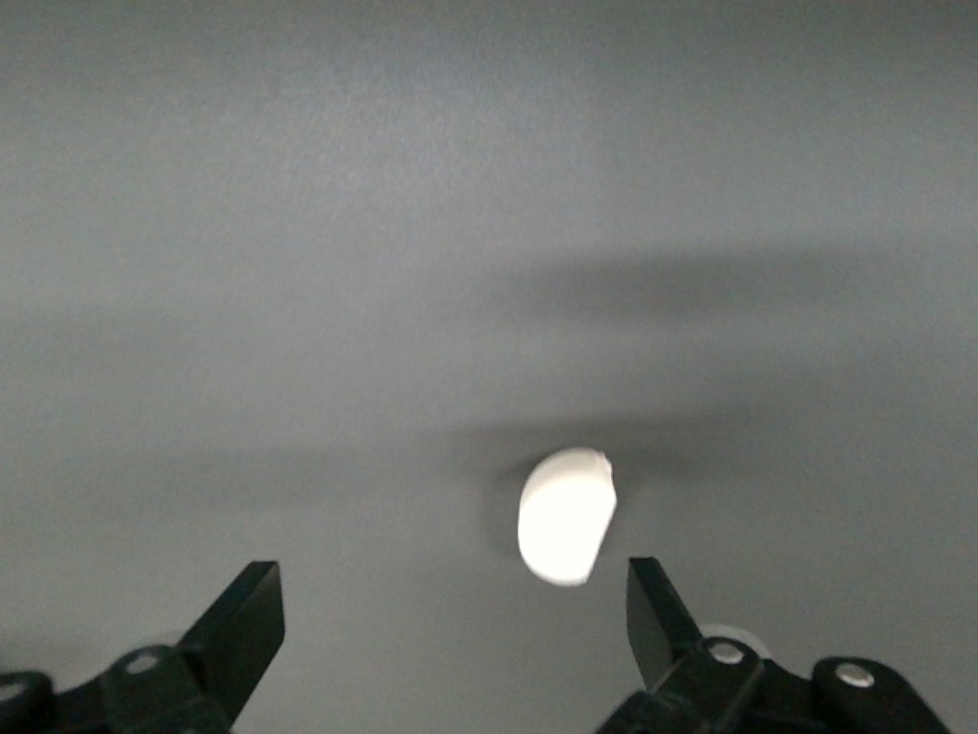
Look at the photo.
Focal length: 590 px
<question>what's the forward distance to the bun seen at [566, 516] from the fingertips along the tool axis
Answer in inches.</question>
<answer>Approx. 4.9 inches.</answer>
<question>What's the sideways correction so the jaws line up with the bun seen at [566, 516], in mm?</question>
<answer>45 millimeters right.</answer>
